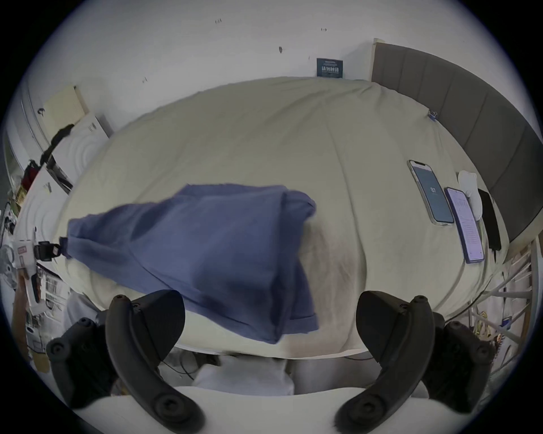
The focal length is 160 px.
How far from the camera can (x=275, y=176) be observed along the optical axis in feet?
0.806

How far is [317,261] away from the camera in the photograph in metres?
0.174

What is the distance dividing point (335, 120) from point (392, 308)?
394 millimetres

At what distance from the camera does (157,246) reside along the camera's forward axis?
195mm

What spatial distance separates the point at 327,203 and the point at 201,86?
3.919ft

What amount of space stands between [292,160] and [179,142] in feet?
1.049

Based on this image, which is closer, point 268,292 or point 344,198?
point 268,292

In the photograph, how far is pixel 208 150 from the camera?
1.014 feet

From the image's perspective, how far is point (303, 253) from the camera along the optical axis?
0.184 meters

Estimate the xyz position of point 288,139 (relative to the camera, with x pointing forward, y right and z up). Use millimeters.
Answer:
(295, 33, 155)

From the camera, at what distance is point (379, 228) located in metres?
0.183

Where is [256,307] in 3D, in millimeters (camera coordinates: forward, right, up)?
(169, -18, -106)

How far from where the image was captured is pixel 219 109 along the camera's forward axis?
1.454 ft

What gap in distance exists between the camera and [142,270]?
202 mm

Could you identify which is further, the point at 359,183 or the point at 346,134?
the point at 346,134

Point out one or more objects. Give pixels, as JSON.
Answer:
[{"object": "grey headboard", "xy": [469, 117]}]

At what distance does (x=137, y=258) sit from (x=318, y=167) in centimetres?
35.0

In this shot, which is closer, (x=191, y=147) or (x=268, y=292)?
(x=268, y=292)
